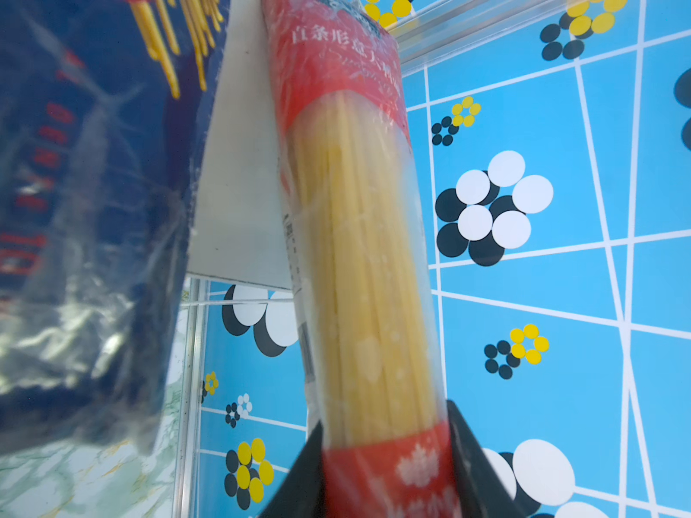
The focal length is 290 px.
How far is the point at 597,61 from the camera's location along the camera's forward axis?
225 millimetres

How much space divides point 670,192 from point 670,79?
8.9cm

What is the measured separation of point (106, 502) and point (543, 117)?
60.6cm

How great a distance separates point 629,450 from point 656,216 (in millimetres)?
173

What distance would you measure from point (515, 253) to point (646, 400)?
0.141m

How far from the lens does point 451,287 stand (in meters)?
0.289

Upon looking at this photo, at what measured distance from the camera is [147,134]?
0.075m

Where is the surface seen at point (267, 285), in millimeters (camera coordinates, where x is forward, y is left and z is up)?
(154, 37, -12)

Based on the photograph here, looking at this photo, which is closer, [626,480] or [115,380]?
[115,380]

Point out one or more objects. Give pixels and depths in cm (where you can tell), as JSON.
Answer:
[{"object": "dark blue Barilla pack", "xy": [64, 225], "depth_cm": 6.3}, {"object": "red spaghetti pack", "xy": [355, 225]}]

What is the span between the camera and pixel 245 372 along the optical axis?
1.513ft

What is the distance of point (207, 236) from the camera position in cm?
13.1

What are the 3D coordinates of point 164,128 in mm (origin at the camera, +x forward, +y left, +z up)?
(79, 44, 31)

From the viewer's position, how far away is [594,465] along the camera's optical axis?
20.6cm

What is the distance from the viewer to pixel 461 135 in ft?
0.971

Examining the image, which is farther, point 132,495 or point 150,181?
point 132,495

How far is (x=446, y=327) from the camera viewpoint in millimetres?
288

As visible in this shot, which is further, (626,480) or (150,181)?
(626,480)
